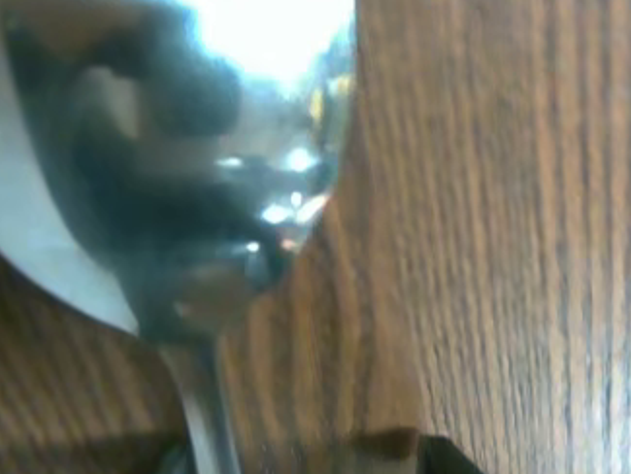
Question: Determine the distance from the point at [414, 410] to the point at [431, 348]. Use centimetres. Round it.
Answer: 1

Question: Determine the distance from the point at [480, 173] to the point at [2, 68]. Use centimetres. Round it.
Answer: 5

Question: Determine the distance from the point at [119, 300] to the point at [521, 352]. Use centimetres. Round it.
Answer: 6

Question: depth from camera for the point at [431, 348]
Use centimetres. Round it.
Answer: 9

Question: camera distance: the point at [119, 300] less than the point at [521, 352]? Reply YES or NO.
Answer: YES

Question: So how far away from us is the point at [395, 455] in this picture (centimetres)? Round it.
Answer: 10

